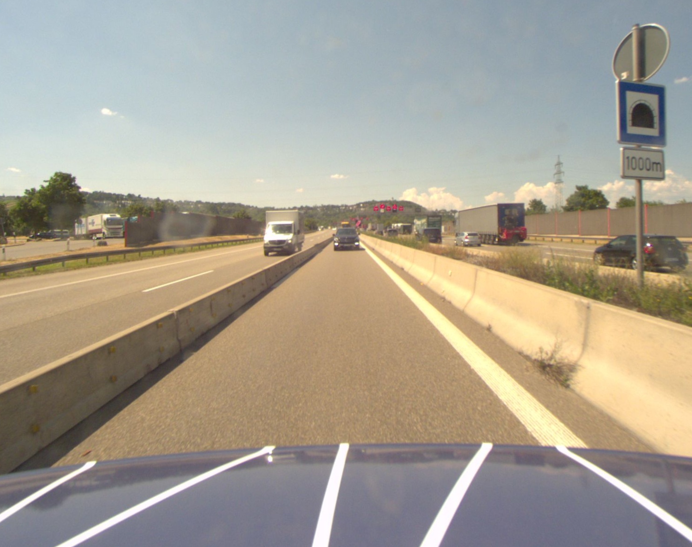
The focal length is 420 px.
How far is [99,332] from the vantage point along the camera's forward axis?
296 inches

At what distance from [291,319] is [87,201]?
2406 inches

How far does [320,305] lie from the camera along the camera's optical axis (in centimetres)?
958

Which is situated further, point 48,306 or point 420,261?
point 420,261

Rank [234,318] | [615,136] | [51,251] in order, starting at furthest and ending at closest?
1. [51,251]
2. [234,318]
3. [615,136]

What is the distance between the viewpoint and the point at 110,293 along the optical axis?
12420 mm

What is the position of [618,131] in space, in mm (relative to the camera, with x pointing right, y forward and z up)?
(3497, 5276, 1829)

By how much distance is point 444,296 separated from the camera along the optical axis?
9.13m

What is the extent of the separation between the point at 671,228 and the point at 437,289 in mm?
40259

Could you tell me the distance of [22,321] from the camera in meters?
8.89

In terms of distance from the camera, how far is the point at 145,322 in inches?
328

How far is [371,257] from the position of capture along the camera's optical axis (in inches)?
914

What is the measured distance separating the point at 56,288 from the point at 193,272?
5310 mm

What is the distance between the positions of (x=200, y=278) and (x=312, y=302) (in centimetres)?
748

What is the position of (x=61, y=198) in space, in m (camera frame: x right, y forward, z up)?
(-36.19, 53.04, 9.64)

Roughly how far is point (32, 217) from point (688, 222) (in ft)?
262

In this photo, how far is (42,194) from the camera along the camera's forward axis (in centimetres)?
5243

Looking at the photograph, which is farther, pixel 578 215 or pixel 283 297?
pixel 578 215

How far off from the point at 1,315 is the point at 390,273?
36.5 feet

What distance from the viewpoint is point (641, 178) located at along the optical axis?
217 inches

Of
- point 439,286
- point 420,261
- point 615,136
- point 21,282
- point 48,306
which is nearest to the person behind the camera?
point 615,136

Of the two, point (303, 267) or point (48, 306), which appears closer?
point (48, 306)

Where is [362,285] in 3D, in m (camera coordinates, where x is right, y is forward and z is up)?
(0.49, 12.31, -0.32)
